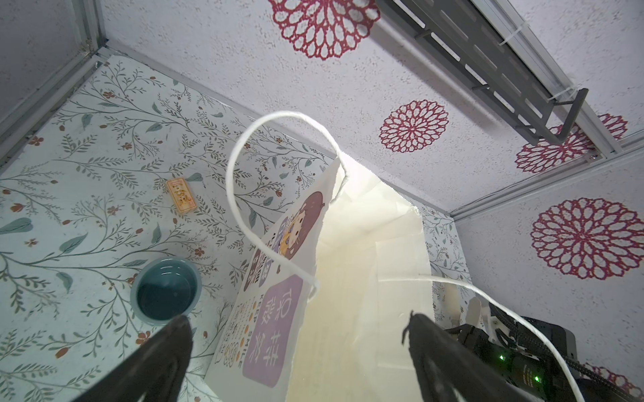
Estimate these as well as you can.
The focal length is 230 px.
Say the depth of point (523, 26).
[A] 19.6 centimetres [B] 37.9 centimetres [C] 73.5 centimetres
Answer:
B
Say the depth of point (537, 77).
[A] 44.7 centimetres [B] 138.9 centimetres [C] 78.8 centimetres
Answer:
A
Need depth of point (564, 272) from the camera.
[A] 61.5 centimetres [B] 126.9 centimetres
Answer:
A
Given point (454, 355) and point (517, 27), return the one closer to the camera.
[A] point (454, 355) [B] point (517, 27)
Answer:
A
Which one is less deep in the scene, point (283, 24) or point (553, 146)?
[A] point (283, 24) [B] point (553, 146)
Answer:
A
